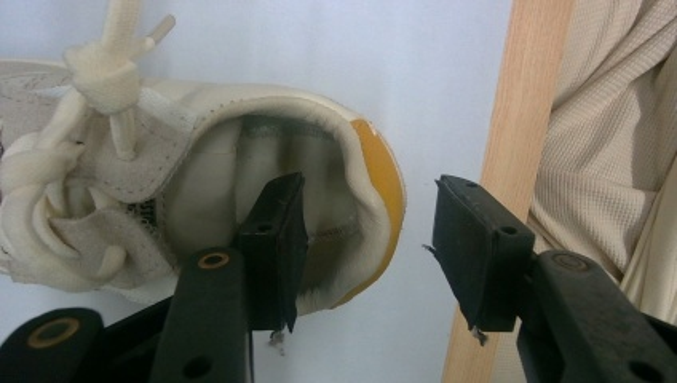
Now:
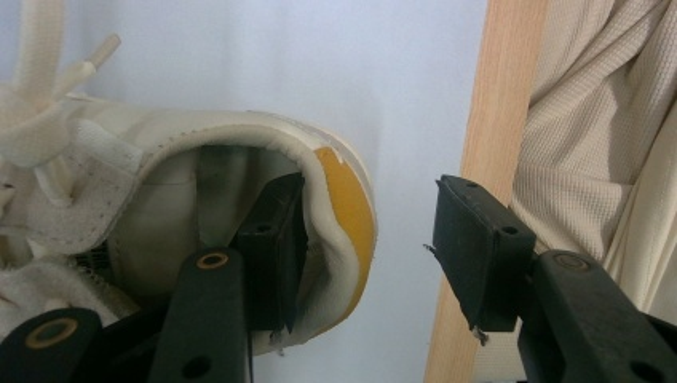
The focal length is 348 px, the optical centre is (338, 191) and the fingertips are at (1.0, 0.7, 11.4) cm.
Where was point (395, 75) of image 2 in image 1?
[421, 68]
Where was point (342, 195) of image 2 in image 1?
[376, 162]
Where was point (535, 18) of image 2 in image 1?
[560, 17]
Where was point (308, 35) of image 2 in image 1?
[339, 29]
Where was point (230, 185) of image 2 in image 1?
[266, 160]
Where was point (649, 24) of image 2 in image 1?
[676, 29]
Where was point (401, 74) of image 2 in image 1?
[427, 67]
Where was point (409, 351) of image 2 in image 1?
[428, 342]
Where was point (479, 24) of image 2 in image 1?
[505, 22]
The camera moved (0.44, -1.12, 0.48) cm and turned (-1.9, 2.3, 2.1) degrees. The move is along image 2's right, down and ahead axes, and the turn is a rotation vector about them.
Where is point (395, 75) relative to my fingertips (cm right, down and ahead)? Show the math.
Same point in image 1: (421, 68)
Lens distortion: small
Corrected for the turn = (421, 68) rotated by (1.9, -2.3, -2.1) degrees = (403, 53)
Disparity in y = 53 - 75 = -22 px
Pixels from centre = 53 - 191 = -138 px
Depth = (focal length * move down - pixels from centre * move ahead) / disparity = (348 * (-1.12) - (-138) * 0.48) / (-22) = (-389.76 - (-66.24)) / (-22) = -323.52 / (-22) = 14.7 cm
Right of the camera = (x - centre x) * depth / focal length = (395 - 338) * 14.7 / 348 = 2.4 cm
Down from the camera = (y - centre y) * depth / focal length = (75 - 191) * 14.7 / 348 = -4.9 cm
From the fingertips = (right, down, depth) - fingertips = (2.4, -4.9, 14.7) - (1.0, 0.7, 11.4) = (1.4, -5.6, 3.3) cm
Would closing now pinch that exact spot? no
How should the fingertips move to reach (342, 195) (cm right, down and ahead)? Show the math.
Same point in image 1: (376, 162)
Lens distortion: small
Corrected for the turn = (376, 162) rotated by (1.9, -2.3, -2.1) degrees = (361, 149)
Disparity in y = 149 - 195 = -46 px
Pixels from centre = 149 - 191 = -42 px
Depth = (focal length * move down - pixels from centre * move ahead) / disparity = (348 * (-1.12) - (-42) * 0.48) / (-46) = (-389.76 - (-20.16)) / (-46) = -369.6 / (-46) = 8.0 cm
Right of the camera = (x - centre x) * depth / focal length = (342 - 338) * 8.0 / 348 = 0.1 cm
Down from the camera = (y - centre y) * depth / focal length = (195 - 191) * 8.0 / 348 = 0.1 cm
From the fingertips = (right, down, depth) - fingertips = (0.1, 0.1, 8.0) - (1.0, 0.7, 11.4) = (-0.9, -0.6, -3.4) cm
Would closing now pinch that exact spot? maybe
